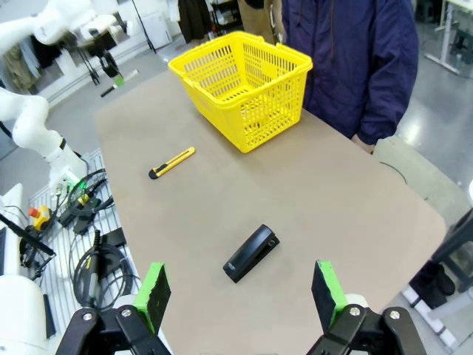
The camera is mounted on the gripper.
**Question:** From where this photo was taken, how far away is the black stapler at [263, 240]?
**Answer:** 474 mm

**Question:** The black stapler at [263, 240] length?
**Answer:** 113 mm

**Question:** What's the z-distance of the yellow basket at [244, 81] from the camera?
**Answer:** 855 mm

